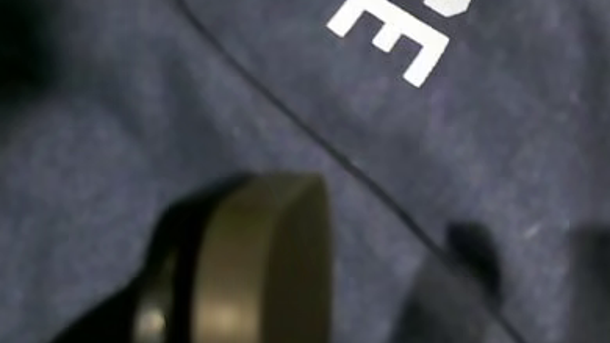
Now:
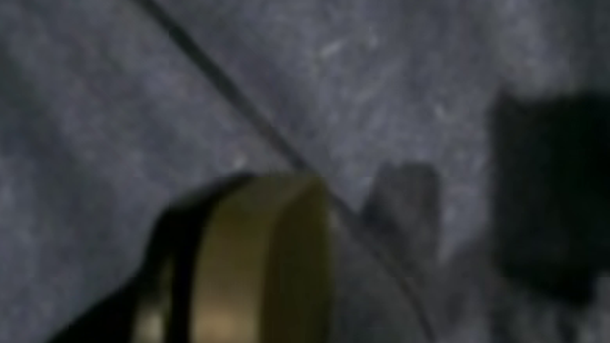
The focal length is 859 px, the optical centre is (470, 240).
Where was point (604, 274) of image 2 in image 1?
out of view
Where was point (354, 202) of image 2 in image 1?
out of view
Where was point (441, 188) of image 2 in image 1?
out of view
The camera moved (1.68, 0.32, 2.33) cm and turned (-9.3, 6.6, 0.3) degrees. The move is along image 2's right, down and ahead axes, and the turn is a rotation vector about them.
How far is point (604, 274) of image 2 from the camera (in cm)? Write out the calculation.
In image 1: out of view, so can't triangulate
Estimated depth ≈ 15.5 cm
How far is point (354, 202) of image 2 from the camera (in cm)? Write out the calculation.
In image 1: out of view, so can't triangulate
Estimated depth ≈ 15.3 cm
